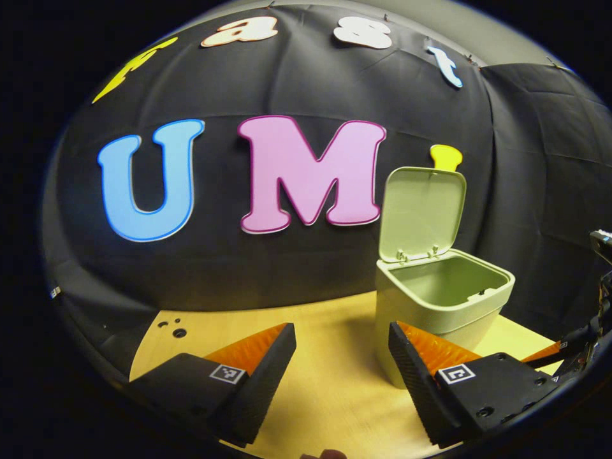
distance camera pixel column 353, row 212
498 mm.
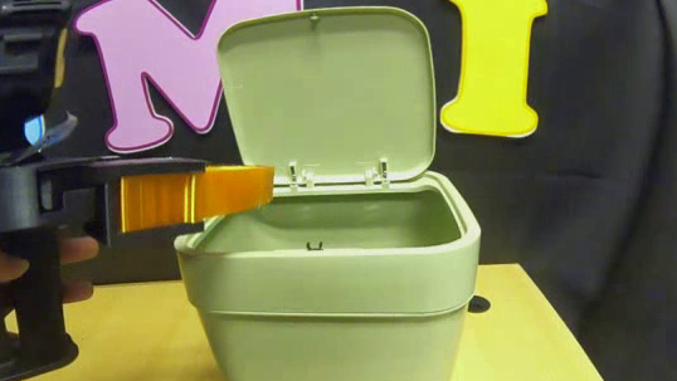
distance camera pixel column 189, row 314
612 mm.
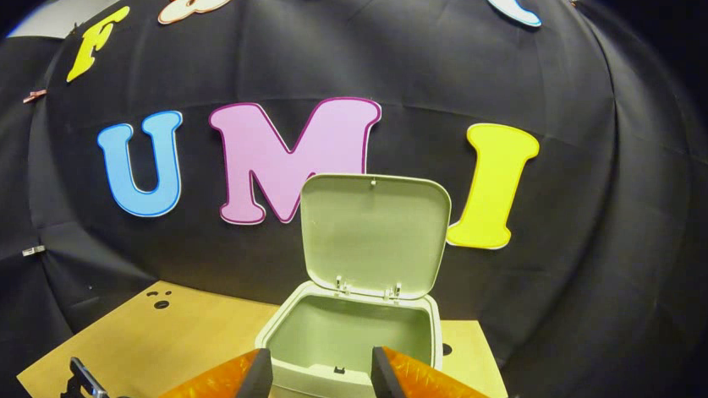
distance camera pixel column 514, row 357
578 mm.
